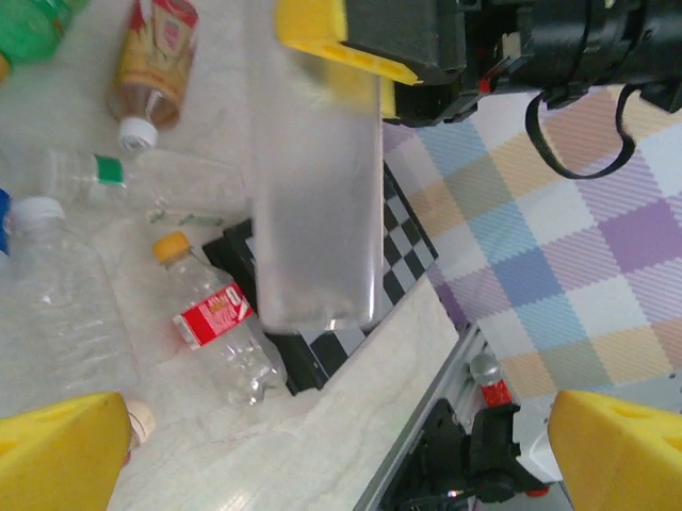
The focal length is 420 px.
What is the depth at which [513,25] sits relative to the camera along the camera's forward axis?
16.0 cm

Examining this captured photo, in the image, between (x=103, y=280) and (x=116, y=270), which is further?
(x=116, y=270)

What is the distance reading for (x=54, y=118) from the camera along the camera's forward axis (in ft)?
1.173

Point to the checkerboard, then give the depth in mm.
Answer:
(408, 247), 623 mm

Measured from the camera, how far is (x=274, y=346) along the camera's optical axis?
400 millimetres

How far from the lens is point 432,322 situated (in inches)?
26.51

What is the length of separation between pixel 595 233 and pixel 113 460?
27.70 inches

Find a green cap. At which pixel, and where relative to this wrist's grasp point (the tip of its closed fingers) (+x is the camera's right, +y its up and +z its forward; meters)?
(109, 170), offset (-0.177, 0.102, 0.231)

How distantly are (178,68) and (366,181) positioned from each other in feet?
0.985

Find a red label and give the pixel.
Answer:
[218, 319]

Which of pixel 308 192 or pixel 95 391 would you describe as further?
pixel 95 391

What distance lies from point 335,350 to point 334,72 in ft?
1.032

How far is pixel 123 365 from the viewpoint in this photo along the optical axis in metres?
0.301

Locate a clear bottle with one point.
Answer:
(317, 202)

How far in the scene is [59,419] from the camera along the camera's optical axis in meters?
0.076

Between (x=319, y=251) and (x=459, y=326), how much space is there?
2.111 ft

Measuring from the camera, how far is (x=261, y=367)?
0.362 meters

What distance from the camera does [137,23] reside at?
1.279 feet

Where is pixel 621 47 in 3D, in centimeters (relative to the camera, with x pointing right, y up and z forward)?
(12.4, 9.1, 17.9)

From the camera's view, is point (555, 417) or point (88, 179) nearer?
point (555, 417)

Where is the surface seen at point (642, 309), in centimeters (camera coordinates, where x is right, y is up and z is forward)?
(46.9, -8.0, 63.2)
